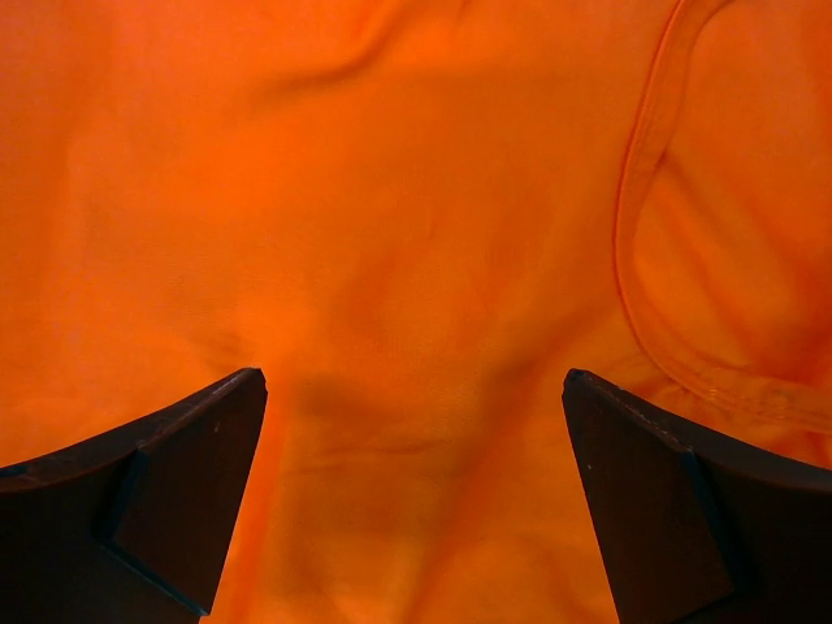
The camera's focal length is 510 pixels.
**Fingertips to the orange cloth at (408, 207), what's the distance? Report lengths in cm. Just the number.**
5.9

